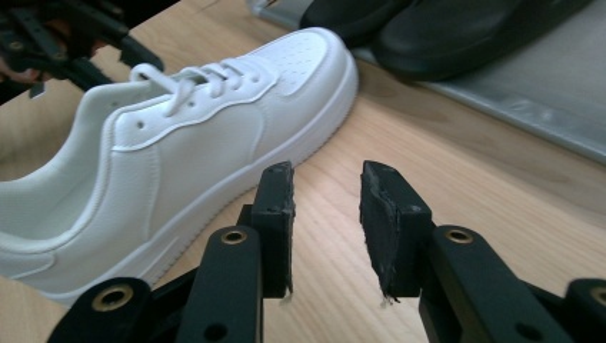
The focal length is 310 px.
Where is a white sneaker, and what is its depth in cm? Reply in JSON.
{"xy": [177, 137], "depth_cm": 17.4}
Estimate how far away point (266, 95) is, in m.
0.204
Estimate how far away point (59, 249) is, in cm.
15.8
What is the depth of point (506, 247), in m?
0.176
